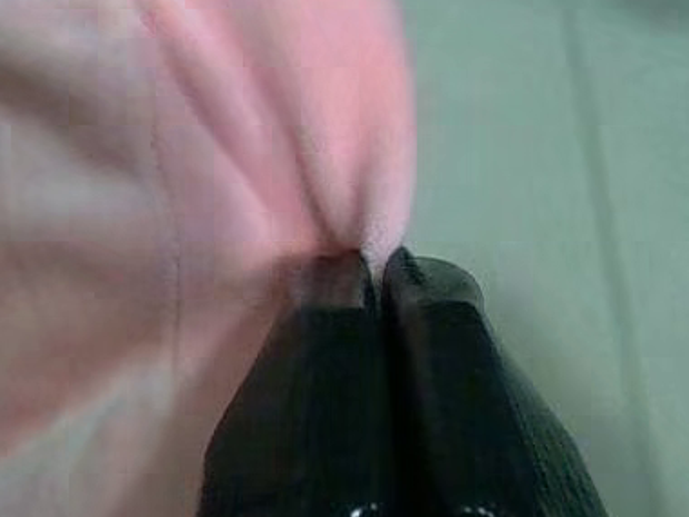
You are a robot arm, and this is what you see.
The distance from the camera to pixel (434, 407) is 6.6 centimeters.
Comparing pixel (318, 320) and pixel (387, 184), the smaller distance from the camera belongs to pixel (318, 320).
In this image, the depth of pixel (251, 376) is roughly 7.7 centimeters.
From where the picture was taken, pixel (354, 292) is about 8.2 centimeters away.
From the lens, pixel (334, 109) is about 10.6 centimeters away.
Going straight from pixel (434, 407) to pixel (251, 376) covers 2.1 centimeters.
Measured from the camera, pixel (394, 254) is 9.4 centimeters away.
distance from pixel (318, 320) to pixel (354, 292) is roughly 0.7 centimeters
